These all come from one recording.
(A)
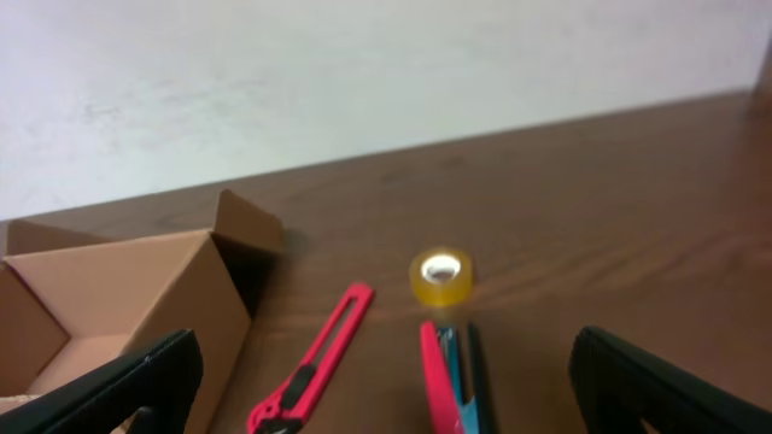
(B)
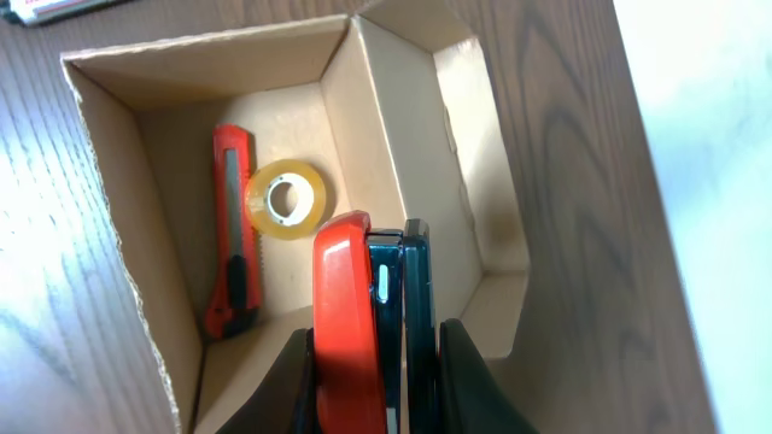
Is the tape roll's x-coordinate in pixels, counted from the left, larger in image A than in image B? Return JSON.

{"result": "yes"}

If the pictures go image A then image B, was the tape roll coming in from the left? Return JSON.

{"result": "no"}

